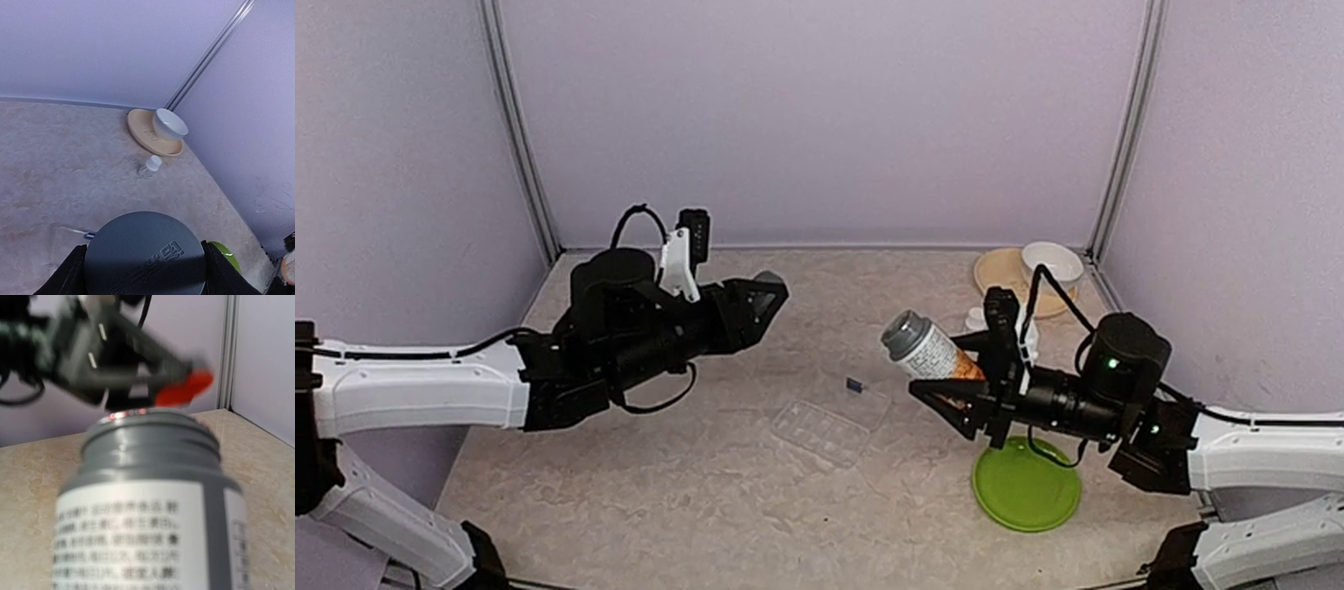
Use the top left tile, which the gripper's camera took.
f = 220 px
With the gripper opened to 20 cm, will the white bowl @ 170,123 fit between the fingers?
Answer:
Yes
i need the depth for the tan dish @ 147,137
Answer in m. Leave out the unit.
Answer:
0.653
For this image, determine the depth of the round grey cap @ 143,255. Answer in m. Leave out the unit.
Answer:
0.077
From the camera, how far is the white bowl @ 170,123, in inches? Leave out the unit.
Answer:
27.0
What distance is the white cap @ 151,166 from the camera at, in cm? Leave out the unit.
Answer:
49.5
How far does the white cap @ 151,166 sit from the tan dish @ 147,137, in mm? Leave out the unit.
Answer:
175
